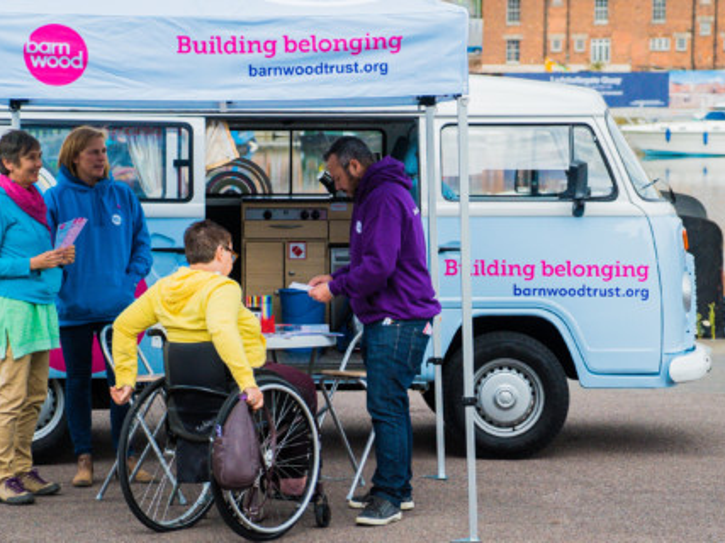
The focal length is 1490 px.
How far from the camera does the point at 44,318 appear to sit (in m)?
7.35

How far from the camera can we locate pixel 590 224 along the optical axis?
8921mm

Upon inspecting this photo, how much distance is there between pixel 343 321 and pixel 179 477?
7.53ft

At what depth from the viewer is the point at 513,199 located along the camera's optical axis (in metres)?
8.94

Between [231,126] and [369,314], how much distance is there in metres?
2.48

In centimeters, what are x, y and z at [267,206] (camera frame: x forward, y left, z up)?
(939, 60, 41)

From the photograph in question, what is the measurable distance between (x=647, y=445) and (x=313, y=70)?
420 cm

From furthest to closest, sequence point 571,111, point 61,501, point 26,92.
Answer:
1. point 571,111
2. point 61,501
3. point 26,92

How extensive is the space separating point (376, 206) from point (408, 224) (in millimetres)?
179

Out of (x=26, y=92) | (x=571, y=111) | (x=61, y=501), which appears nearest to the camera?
(x=26, y=92)

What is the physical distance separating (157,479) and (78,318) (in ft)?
3.50

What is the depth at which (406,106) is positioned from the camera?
27.8 feet

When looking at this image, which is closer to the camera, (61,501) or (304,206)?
(61,501)

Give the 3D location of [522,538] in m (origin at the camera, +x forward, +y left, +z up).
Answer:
(6.97, -0.74, -1.24)

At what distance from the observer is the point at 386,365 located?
7.00m

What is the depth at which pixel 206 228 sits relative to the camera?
22.5 feet

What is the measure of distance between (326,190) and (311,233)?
557mm

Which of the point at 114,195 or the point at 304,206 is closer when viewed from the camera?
the point at 114,195

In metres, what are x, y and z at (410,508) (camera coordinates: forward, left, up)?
(7.45, -0.24, -1.18)

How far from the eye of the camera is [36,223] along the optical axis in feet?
24.2

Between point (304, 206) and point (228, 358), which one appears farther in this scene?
point (304, 206)

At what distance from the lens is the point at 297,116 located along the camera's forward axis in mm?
8751

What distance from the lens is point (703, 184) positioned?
2435 inches
